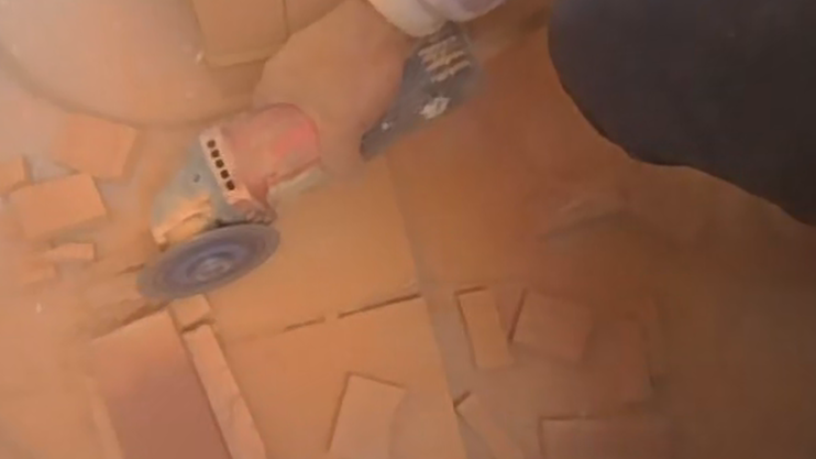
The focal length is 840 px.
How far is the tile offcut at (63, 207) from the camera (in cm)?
65.4
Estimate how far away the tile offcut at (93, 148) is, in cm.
68.1
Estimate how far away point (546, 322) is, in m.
0.657
